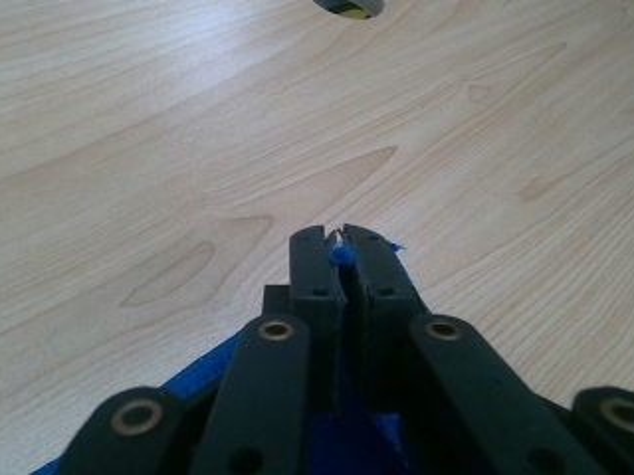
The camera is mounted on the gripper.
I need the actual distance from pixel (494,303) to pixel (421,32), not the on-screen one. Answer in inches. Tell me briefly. Around 6.6 in, point to point.
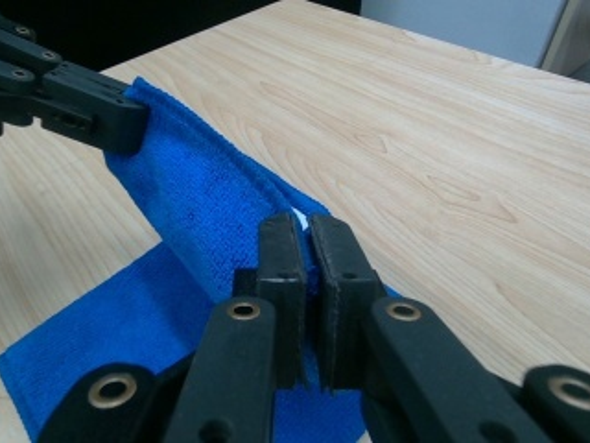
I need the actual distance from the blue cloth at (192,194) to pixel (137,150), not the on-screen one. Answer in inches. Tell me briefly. Around 1.9 in, point to point.
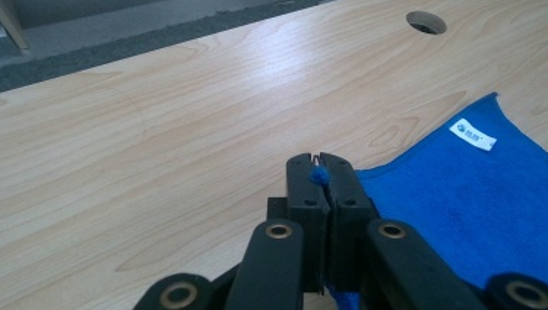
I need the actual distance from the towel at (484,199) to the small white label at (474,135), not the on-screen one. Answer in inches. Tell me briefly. Around 2.5 in, point to point.
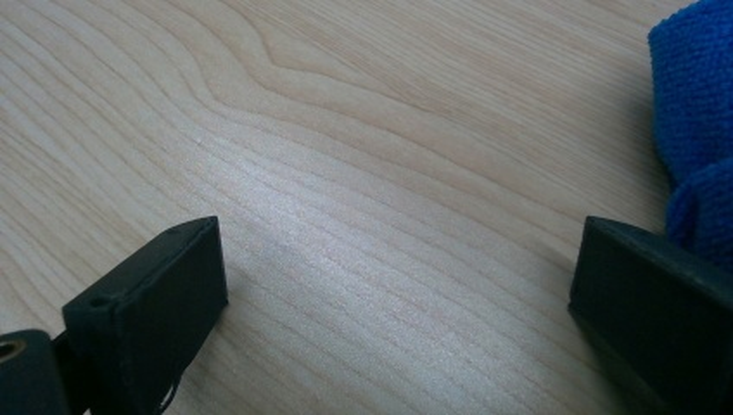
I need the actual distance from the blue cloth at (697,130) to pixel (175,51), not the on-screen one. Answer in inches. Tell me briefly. Around 6.5 in, point to point.
